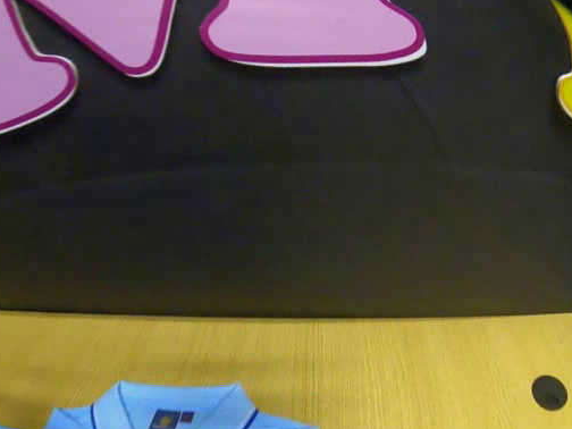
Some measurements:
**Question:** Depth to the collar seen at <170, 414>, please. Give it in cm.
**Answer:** about 29.3cm

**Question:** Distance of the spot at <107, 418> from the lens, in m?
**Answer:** about 0.276m

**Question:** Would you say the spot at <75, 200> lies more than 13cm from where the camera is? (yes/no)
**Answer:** yes

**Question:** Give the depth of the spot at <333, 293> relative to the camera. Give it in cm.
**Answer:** about 39.0cm

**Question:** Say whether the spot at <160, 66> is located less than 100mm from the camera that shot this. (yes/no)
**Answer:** no

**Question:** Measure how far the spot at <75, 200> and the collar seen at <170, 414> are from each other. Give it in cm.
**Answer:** about 25.7cm

